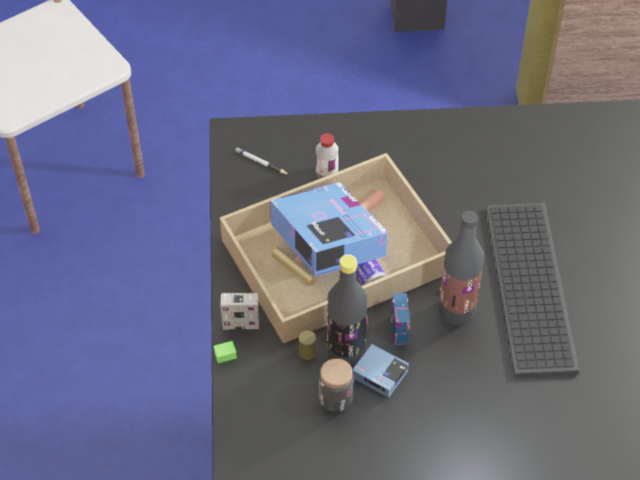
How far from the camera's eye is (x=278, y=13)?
4631 mm

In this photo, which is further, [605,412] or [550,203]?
[550,203]

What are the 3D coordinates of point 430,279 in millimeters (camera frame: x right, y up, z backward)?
(231, -83, -2733)

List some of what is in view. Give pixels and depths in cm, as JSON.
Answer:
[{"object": "keyboard", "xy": [531, 291], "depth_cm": 270.0}, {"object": "box", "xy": [240, 311], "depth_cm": 261.4}]

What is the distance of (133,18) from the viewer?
15.144ft

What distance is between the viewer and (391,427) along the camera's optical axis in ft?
8.269

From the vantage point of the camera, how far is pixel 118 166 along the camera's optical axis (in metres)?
4.183

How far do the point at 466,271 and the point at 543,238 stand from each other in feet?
1.084

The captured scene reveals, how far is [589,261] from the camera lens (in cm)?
277.0

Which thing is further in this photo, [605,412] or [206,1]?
[206,1]

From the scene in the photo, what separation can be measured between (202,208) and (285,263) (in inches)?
54.14

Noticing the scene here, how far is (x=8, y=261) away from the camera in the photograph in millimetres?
3945

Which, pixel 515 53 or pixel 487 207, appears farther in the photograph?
pixel 515 53

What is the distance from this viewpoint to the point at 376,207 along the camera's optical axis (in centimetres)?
285.9

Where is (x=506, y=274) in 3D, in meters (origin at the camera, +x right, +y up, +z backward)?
(0.389, -0.072, -2.728)

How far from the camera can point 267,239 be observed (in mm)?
2804

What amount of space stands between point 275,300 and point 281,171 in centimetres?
35.1

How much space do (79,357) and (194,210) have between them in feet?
2.034
